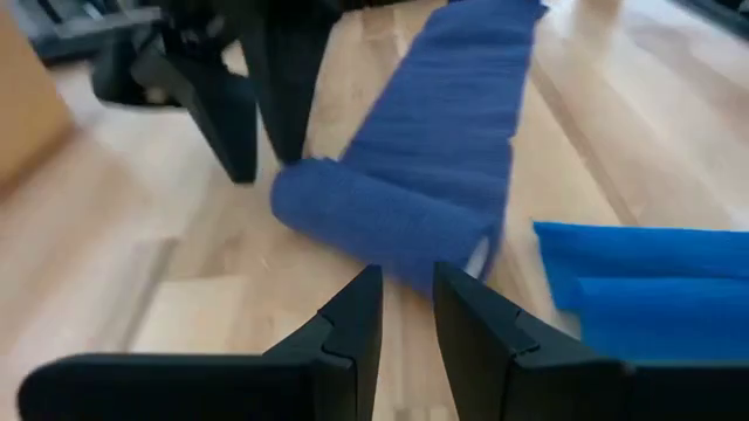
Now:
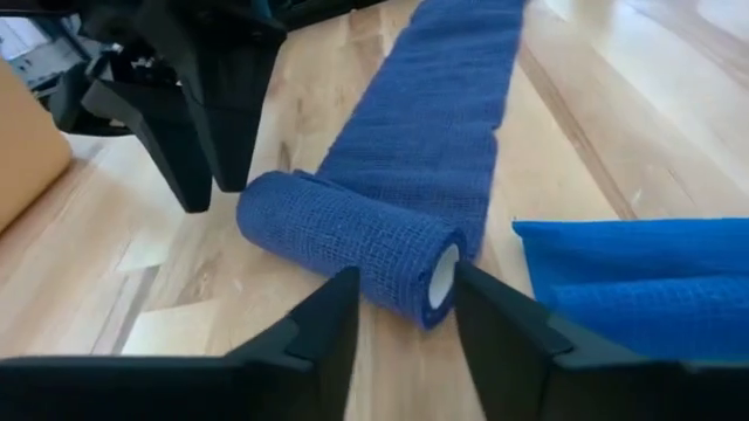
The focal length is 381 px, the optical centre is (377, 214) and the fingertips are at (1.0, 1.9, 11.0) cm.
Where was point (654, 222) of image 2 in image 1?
[657, 230]
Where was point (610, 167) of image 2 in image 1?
[615, 180]
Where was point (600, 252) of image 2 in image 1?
[609, 252]
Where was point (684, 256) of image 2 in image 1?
[681, 260]
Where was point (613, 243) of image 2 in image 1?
[619, 246]
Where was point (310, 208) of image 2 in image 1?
[350, 193]
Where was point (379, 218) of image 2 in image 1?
[418, 207]
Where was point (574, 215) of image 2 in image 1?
[583, 219]
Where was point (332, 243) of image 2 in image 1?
[371, 228]
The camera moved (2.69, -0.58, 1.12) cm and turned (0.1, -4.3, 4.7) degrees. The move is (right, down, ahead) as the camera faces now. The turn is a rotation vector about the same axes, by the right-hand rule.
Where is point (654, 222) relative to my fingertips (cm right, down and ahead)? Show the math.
Match in image 1: (657, 230)
Lens distortion: small
Corrected for the turn = (657, 230) rotated by (-0.1, 4.3, -4.7) degrees = (704, 206)
Shift in x = 704 - 654 = 50 px
Pixels from centre = 704 - 377 = 327 px
Depth = (focal length × move right - pixels from centre × move ahead) / shift = (381 × 2.69 - 327 × 1.12) / 50 = (1024.89 - 366.24) / 50 = 658.65 / 50 = 13.2 cm
Right of the camera ≈ 9.8 cm
Down from the camera ≈ 0.3 cm
From the fingertips = (right, down, depth) - fingertips = (9.8, 0.3, 13.2) - (1.0, 1.9, 11.0) = (8.8, -1.6, 2.2) cm
Would the fingertips close on that exact spot? no
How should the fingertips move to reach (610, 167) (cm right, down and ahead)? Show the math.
Match in image 1: (615, 180)
Lens distortion: small
Corrected for the turn = (615, 180) rotated by (-0.1, 4.3, -4.7) degrees = (653, 157)
Shift in x = 653 - 610 = 43 px
Pixels from centre = 653 - 377 = 276 px
Depth = (focal length × move right - pixels from centre × move ahead) / shift = (381 × 2.69 - 276 × 1.12) / 43 = (1024.89 - 309.12) / 43 = 715.77 / 43 = 16.6 cm
Right of the camera = (x - centre x) × depth / focal length = (610 - 377) × 16.6 / 381 = 10.2 cm
Down from the camera = (y - centre y) × depth / focal length = (167 - 214) × 16.6 / 381 = -2.0 cm
From the fingertips = (right, down, depth) - fingertips = (10.2, -2.0, 16.6) - (1.0, 1.9, 11.0) = (9.2, -3.9, 5.6) cm
Would the fingertips close on that exact spot? no
